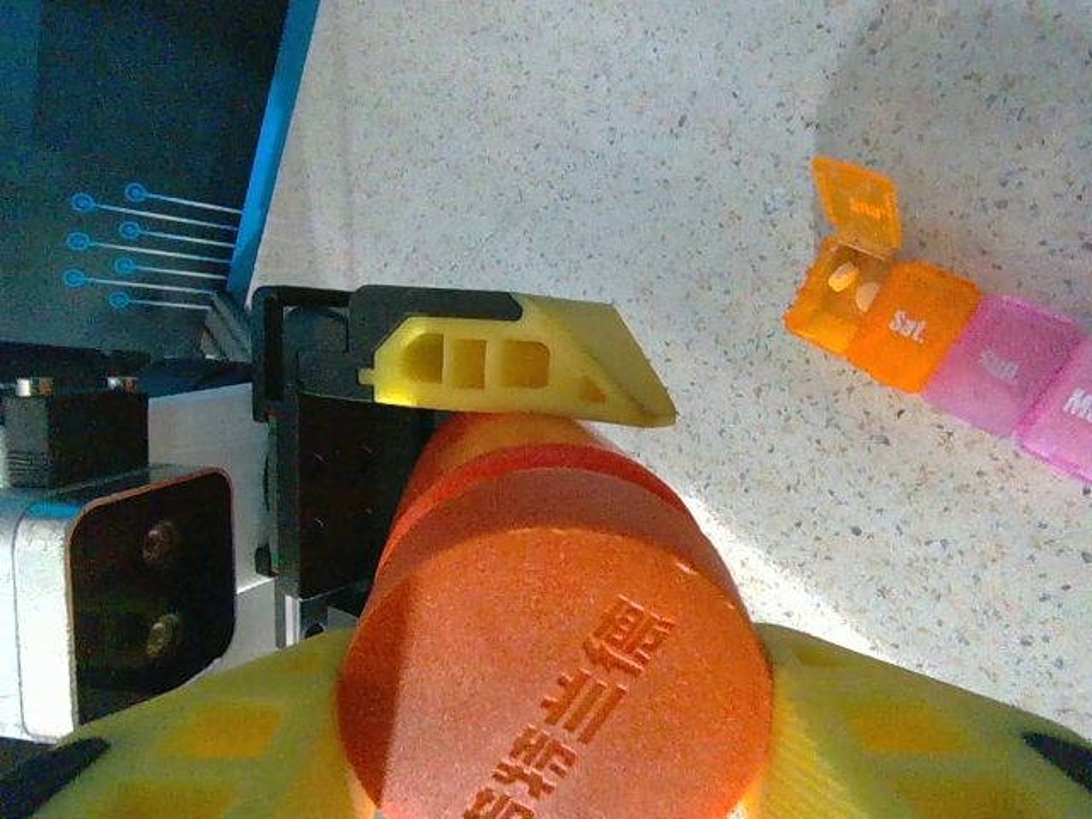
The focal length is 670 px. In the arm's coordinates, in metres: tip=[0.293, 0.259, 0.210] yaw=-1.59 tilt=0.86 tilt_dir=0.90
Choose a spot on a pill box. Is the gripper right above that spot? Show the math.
Pill box: at (997, 367)
Where the gripper would land: (558, 664)
Error right in the image ≈ 0.026 m
Error up in the image ≈ 0.051 m
Image right, in the arm's axes = (cos(yaw), sin(yaw)) = (cos(-1.59), sin(-1.59)) = (-0.019, -1.000)
Image up, in the arm's axes = (-sin(yaw), cos(yaw)) = (1.000, -0.019)
Move = error right · image right + error up · image up = 0.026 · (-0.019, -1.000) + 0.051 · (1.000, -0.019) = (0.051, -0.027) m
New position = tip + move = (0.293, 0.259) + (0.051, -0.027) = (0.344, 0.232) m
Length of the move = √(0.051² + (-0.027)²) = 0.058 m
Lined up (within 0.02 m)? 0.058 ≥ 0.02, so no
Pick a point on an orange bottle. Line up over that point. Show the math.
Orange bottle: at (548, 642)
Where the gripper would land: (558, 664)
Error right in the image ≈ 0.014 m
Error up in the image ≈ 0.010 m
Image right, in the arm's axes = (cos(yaw), sin(yaw)) = (cos(-1.59), sin(-1.59)) = (-0.019, -1.000)
Image up, in the arm's axes = (-sin(yaw), cos(yaw)) = (1.000, -0.019)
Move = error right · image right + error up · image up = 0.014 · (-0.019, -1.000) + 0.010 · (1.000, -0.019) = (0.010, -0.014) m
New position = tip + move = (0.293, 0.259) + (0.010, -0.014) = (0.303, 0.245) m
Length of the move = √(0.010² + (-0.014)²) = 0.017 m
Lined up to begin with (within 0.02 m)? 0.017 < 0.02, so yes
